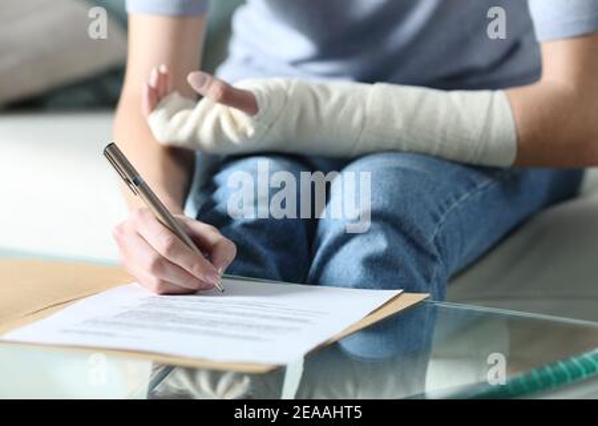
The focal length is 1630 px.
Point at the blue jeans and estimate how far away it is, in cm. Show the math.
Location: (399, 229)
Endpoints: (199, 218), (577, 189)
Apparent size = √((577 − 199)² + (218 − 189)²) = 379 px
Real size ≈ 29.5 cm
Distance from the camera = focal length × real size / apparent size = 1630 × 29.5 / 379 = 126.9 cm
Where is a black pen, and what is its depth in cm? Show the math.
Location: (149, 197)
Endpoints: (106, 147), (223, 290)
Apparent size = √((223 − 106)² + (290 − 147)²) = 185 px
Real size ≈ 12.9 cm
Distance from the camera = focal length × real size / apparent size = 1630 × 12.9 / 185 = 113.7 cm
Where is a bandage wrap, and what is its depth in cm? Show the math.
Location: (346, 121)
Endpoints: (149, 119), (513, 124)
Apparent size = √((513 − 149)² + (124 − 119)²) = 364 px
Real size ≈ 29.9 cm
Distance from the camera = focal length × real size / apparent size = 1630 × 29.9 / 364 = 133.9 cm
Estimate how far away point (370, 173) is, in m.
1.285
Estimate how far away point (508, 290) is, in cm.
141.1
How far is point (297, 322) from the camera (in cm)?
105.2
